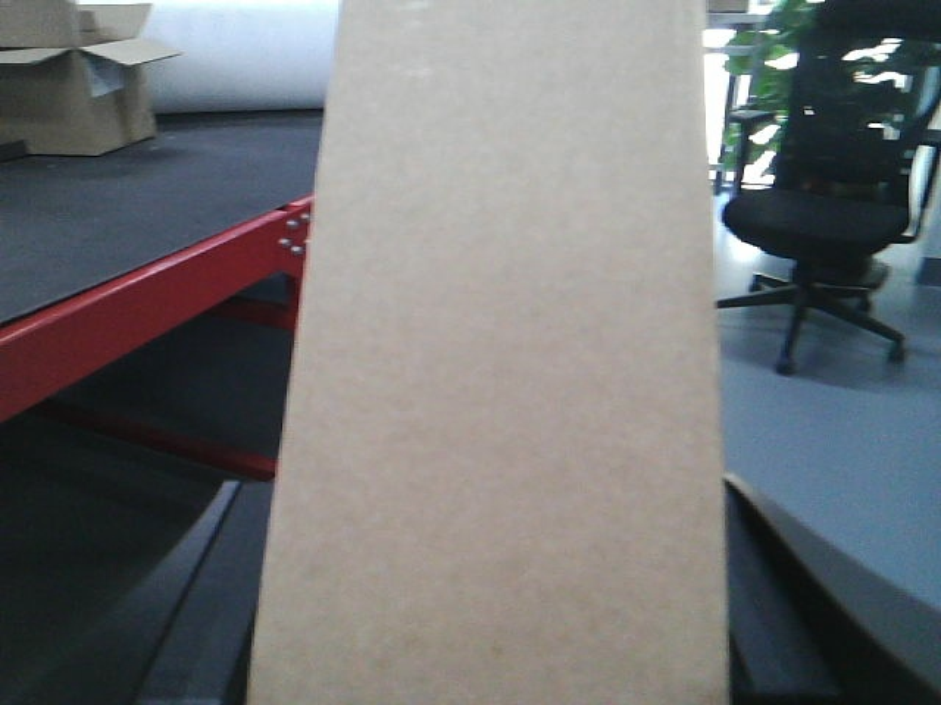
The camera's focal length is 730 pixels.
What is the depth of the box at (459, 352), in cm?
8.3
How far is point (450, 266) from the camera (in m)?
0.085
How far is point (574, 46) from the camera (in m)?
0.091
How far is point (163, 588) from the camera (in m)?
0.081
